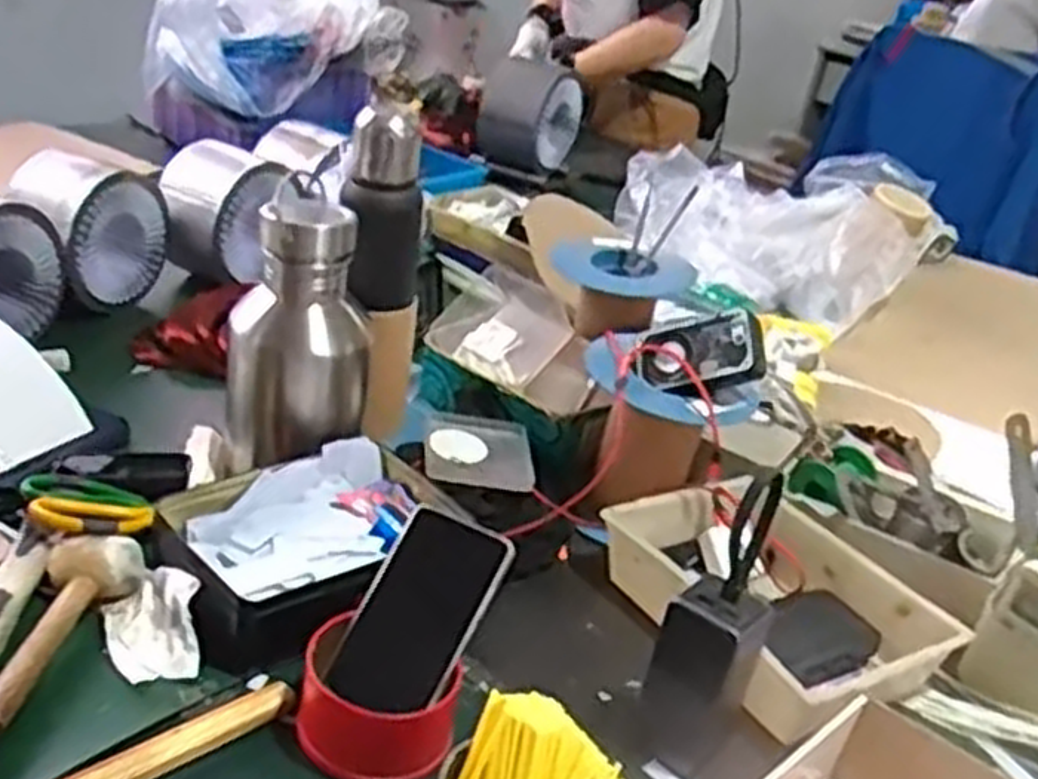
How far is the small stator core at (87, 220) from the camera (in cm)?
119.9
